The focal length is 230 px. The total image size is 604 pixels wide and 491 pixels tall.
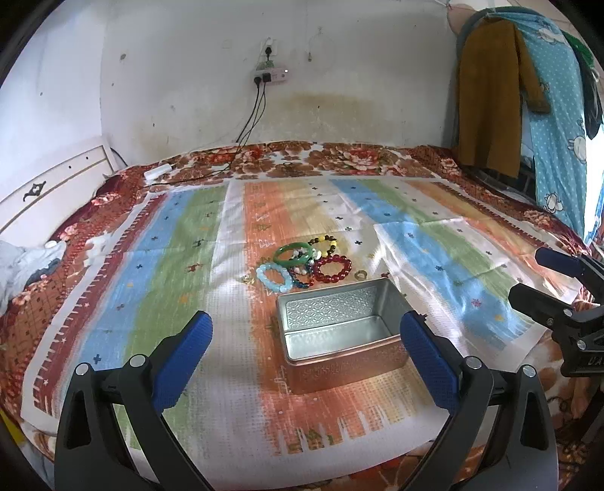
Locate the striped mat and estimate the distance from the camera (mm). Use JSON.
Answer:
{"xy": [159, 264], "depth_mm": 391}

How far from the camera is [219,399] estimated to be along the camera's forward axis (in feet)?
0.645

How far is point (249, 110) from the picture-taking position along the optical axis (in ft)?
3.189

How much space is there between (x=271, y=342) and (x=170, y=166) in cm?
103.0

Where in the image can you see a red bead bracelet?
[333, 268]

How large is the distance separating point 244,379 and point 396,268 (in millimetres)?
319

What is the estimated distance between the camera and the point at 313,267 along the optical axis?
0.408 meters

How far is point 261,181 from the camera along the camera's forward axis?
0.811 m

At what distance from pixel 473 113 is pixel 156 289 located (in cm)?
153.7

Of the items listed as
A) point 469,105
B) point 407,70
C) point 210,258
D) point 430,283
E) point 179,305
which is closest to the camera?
point 179,305

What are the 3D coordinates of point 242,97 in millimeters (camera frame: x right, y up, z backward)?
(-311, 739, -925)

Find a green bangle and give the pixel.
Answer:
(293,252)

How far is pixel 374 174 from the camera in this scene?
965 mm

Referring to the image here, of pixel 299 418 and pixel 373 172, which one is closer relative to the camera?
pixel 299 418

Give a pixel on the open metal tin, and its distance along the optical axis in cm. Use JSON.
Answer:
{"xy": [342, 332], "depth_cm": 28.6}

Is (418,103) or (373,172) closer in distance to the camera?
(373,172)

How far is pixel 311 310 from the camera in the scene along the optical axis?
27.3 cm

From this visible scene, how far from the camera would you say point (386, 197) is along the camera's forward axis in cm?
72.2

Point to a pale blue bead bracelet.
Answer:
[275, 278]

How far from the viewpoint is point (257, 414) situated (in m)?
0.187

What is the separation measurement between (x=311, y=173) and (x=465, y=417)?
946 millimetres

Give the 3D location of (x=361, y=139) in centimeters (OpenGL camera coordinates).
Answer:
(30.8, 61.0, -115.7)
